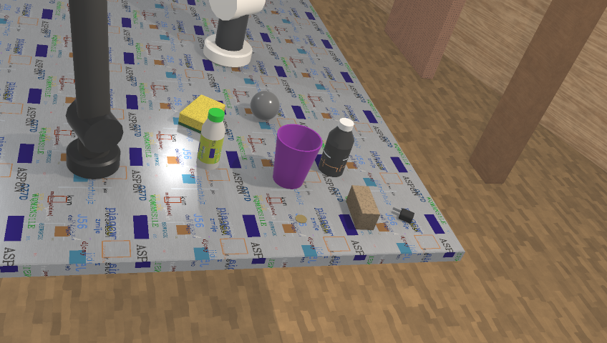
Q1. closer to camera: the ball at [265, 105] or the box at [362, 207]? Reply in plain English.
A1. the box

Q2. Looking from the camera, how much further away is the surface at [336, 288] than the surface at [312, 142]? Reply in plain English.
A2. About 991 millimetres.

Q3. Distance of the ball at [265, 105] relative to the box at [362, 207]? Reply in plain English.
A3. Around 344 millimetres.

